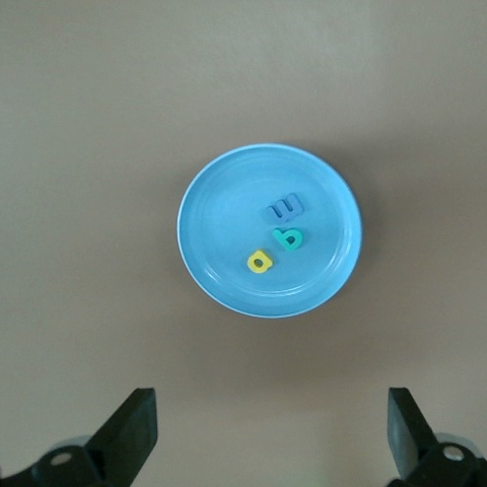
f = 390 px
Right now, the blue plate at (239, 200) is 290 millimeters from the gripper tips.
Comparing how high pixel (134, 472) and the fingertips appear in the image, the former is lower.
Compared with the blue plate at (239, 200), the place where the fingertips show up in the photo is lower.
